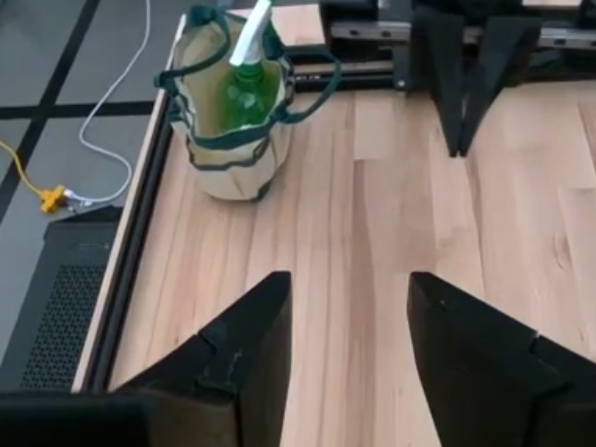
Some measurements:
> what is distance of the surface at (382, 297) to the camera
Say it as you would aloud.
fifty-four centimetres
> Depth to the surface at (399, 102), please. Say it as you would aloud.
sixty-six centimetres
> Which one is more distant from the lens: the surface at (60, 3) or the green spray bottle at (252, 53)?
the surface at (60, 3)
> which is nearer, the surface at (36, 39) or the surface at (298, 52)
the surface at (298, 52)
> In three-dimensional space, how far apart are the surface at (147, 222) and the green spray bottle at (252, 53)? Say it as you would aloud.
twenty-four centimetres
